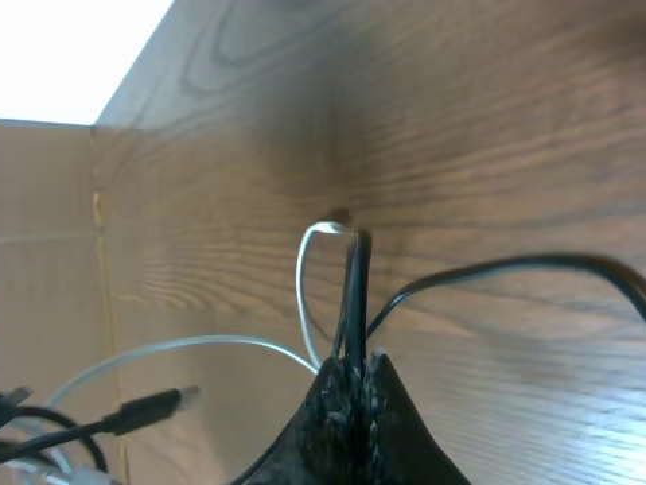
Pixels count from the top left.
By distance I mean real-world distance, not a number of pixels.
Input: Can you estimate how far the point at [366, 33] is from the point at [191, 213]?
Output: roughly 313 mm
Input: Can you estimate how far the point at [269, 372] is from the point at [545, 337]?
Output: roughly 258 mm
Input: Can you estimate how far the point at [81, 119] is from the point at [224, 173]?
Output: roughly 582 mm
